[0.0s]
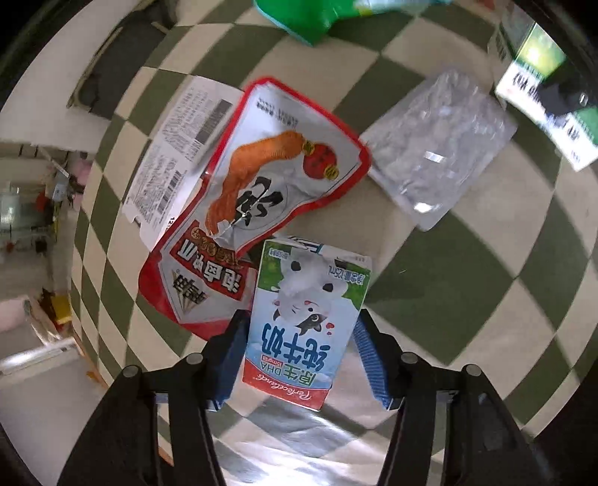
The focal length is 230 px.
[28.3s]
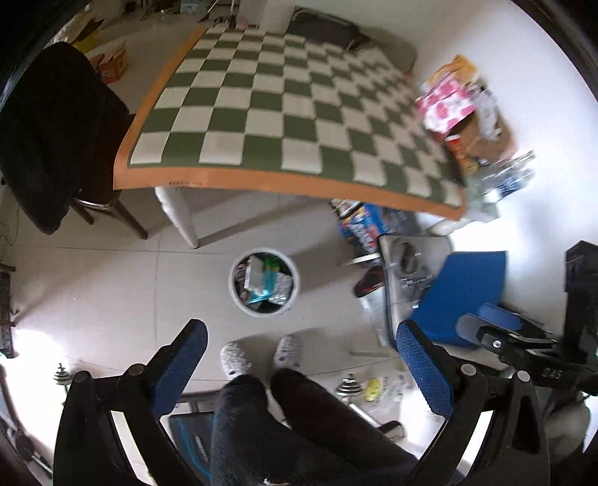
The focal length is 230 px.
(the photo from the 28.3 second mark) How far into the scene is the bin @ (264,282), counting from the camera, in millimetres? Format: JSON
{"estimate_mm": 782}
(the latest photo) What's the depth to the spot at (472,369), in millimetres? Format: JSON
{"estimate_mm": 65}
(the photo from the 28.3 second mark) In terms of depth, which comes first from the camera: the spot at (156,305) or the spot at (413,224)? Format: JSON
{"estimate": "spot at (156,305)"}
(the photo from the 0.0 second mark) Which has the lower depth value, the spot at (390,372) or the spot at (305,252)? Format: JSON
{"estimate": "spot at (390,372)"}
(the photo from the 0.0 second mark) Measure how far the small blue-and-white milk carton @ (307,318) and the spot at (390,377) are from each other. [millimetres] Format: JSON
{"estimate_mm": 47}
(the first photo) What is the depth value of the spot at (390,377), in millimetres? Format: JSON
{"estimate_mm": 68}
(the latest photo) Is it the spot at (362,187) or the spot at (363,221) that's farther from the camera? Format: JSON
{"estimate": "spot at (363,221)"}
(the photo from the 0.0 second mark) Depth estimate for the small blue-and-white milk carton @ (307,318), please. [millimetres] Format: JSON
{"estimate_mm": 103}
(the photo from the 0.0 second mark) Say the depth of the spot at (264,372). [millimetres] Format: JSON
{"estimate_mm": 111}
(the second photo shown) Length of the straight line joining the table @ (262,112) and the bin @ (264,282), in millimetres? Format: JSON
{"estimate_mm": 547}
